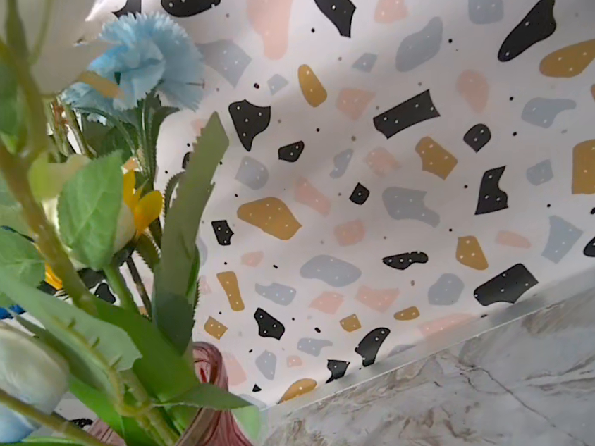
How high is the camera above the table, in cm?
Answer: 31.7 cm
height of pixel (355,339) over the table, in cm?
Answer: 1.8 cm
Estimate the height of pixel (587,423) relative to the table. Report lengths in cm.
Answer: 0.0 cm
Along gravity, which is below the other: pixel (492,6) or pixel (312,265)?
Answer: Pixel (312,265)
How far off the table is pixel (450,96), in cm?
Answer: 18.9 cm
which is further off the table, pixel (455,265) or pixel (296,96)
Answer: Pixel (296,96)
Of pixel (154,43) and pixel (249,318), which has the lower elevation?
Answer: Pixel (249,318)
